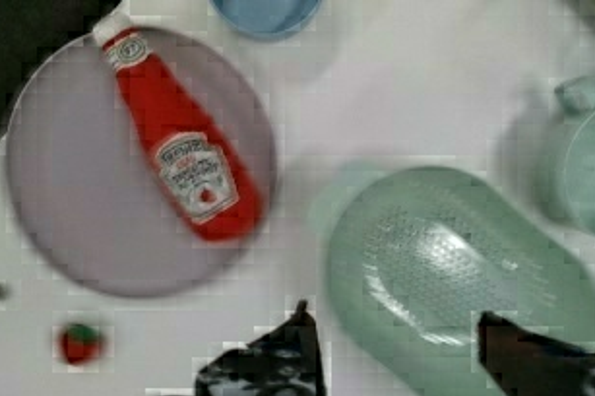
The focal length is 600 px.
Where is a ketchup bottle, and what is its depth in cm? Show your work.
Position in the image: (204, 179)
Edges: (142, 146), (202, 109)
Size in pixels = sqrt((202 - 142)**2 + (146 - 109)**2) = 70 px
True size ~ 6.2 cm
Depth = focal length * true size / size in pixels = 600 * 6.2 / 70 = 53.1 cm
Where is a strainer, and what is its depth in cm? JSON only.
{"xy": [438, 257], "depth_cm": 55.9}
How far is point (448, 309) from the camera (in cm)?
55.8
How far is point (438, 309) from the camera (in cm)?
55.7
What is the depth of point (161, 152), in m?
0.515
